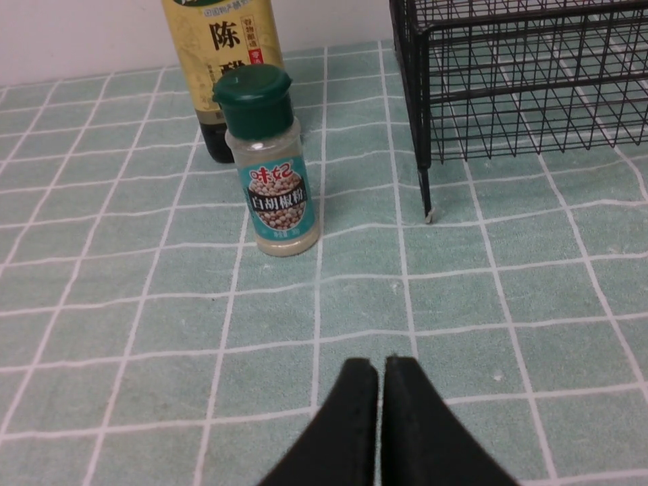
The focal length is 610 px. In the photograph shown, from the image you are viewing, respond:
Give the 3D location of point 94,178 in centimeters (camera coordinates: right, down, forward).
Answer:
(-16.2, -4.6, 44.7)

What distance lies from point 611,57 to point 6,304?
0.470 m

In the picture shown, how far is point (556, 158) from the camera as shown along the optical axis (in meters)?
0.392

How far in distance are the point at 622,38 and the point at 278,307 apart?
37.3 cm

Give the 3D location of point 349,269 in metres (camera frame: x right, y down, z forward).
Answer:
(0.015, 0.015, 0.339)

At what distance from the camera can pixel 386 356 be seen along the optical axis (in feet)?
0.954

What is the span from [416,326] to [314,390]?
2.38 inches

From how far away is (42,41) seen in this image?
56.1cm

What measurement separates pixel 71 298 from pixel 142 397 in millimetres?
92

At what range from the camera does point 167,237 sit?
15.13 inches

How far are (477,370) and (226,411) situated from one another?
11.6 centimetres

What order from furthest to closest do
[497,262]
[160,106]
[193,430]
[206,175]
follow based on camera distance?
[160,106], [206,175], [497,262], [193,430]

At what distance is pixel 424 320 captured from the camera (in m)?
0.304

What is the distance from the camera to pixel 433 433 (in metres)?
0.085

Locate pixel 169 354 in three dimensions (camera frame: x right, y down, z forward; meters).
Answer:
(-0.077, 0.056, 0.312)

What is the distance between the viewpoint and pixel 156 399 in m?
0.291

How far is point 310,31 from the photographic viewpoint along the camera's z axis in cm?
55.6

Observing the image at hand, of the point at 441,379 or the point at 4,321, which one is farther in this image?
the point at 4,321

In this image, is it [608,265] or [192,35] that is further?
[192,35]

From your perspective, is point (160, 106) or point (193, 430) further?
point (160, 106)

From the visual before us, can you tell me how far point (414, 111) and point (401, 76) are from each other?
0.165 metres

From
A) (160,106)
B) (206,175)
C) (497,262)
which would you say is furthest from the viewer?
(160,106)

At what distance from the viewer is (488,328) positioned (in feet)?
0.967
